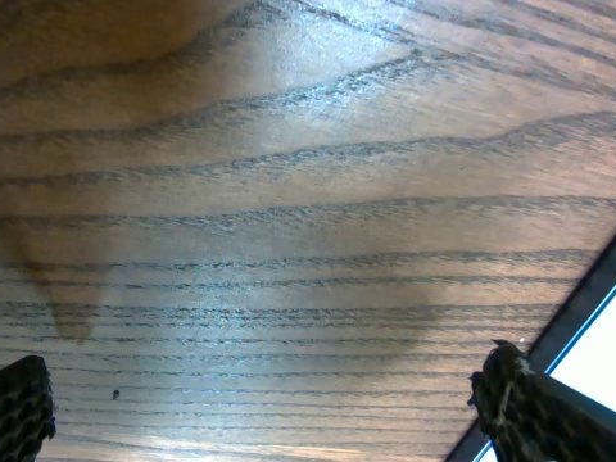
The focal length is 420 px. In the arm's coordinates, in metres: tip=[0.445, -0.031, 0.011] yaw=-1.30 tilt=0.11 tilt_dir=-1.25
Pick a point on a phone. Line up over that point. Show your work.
Phone: pixel (596, 350)
Going straight down, the gripper lands at: (243, 329)
Error right in the image: about 0.106 m
Error up in the image: about -0.013 m
Image right, in the arm's axes = (cos(yaw), sin(yaw)) = (cos(-1.30), sin(-1.30)) = (0.267, -0.964)
Image up, in the arm's axes = (-sin(yaw), cos(yaw)) = (0.964, 0.267)
Move = error right * image right + error up * image up = 0.106 * (0.267, -0.964) + (-0.013) * (0.964, 0.267) = (0.016, -0.106) m
Goal = tip + move = (0.445, -0.031) + (0.016, -0.106) = (0.461, -0.137) m
Distance to move = sqrt(0.016^2 + (-0.106)^2) = 0.107 m
Lined up already (within 0.02 m)? 0.107 >= 0.02, so no
